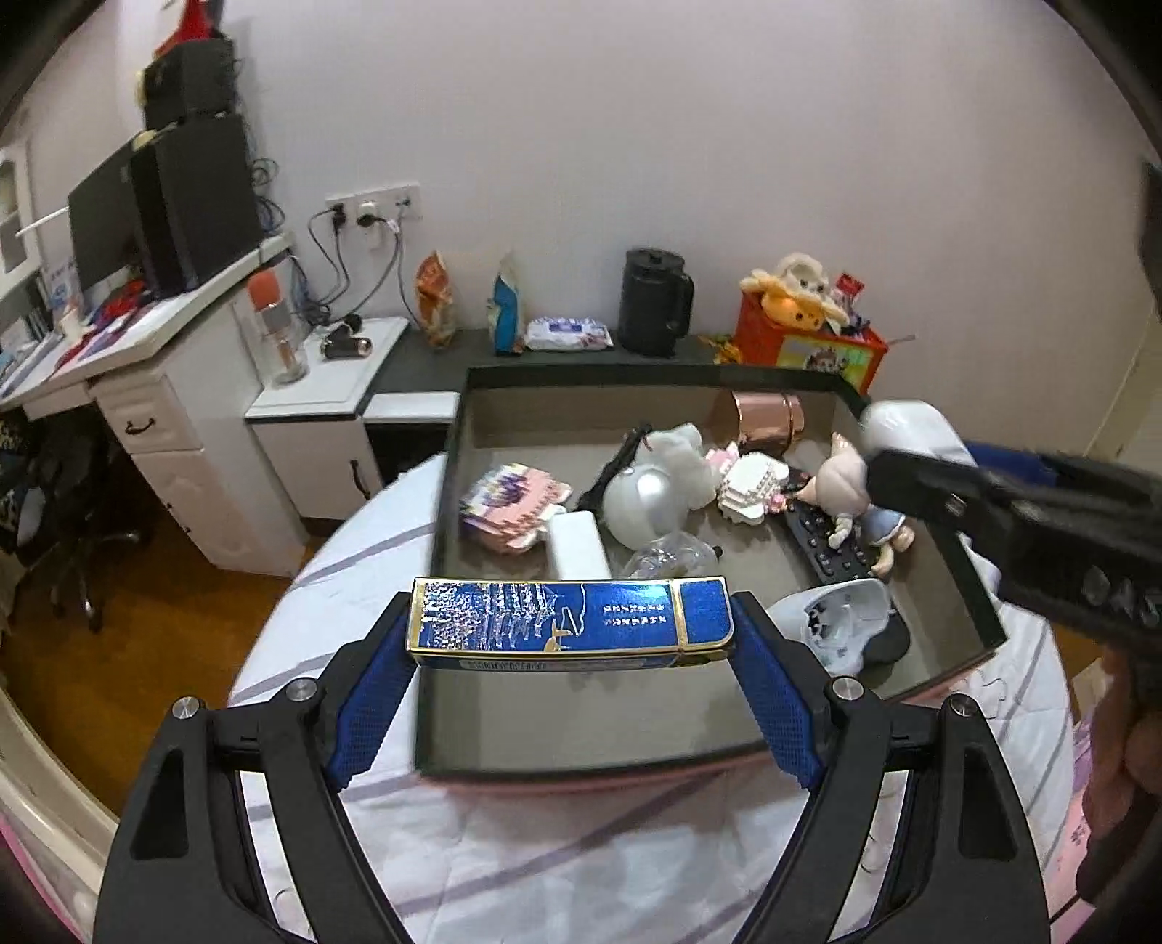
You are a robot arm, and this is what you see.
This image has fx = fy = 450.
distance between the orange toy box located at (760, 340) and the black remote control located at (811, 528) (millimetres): 783
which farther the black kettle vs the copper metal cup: black kettle
